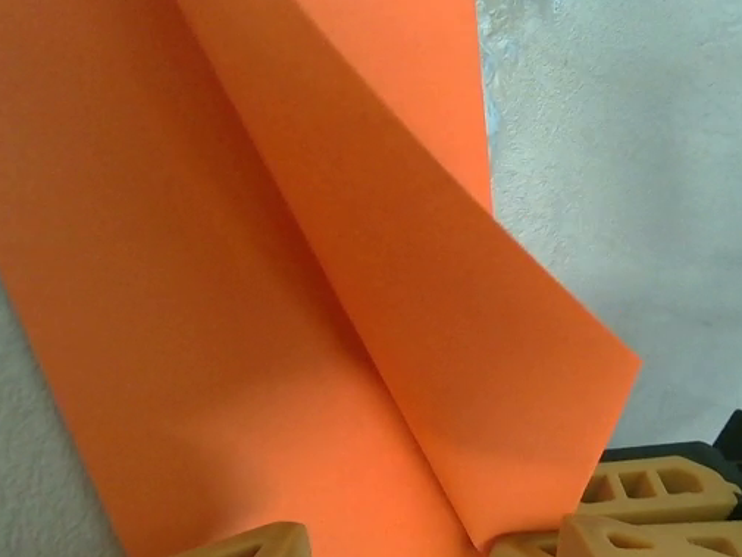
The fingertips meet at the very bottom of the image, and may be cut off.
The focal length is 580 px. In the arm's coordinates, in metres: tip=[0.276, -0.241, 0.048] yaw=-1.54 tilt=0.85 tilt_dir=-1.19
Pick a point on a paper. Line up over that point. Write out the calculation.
Paper: at (254, 278)
Spot straight below the gripper: (315, 482)
Error right in the image ≈ -0.012 m
Error up in the image ≈ 0.042 m
Image right, in the arm's axes = (cos(yaw), sin(yaw)) = (cos(-1.54), sin(-1.54)) = (0.031, -1.000)
Image up, in the arm's axes = (-sin(yaw), cos(yaw)) = (1.000, 0.031)
Move = error right * image right + error up * image up = -0.012 * (0.031, -1.000) + 0.042 * (1.000, 0.031) = (0.042, 0.013) m
New position = tip + move = (0.276, -0.241) + (0.042, 0.013) = (0.318, -0.228) m
Distance to move = sqrt(0.042^2 + 0.013^2) = 0.044 m
Lined up already (within 0.02 m)? 0.044 >= 0.02, so no
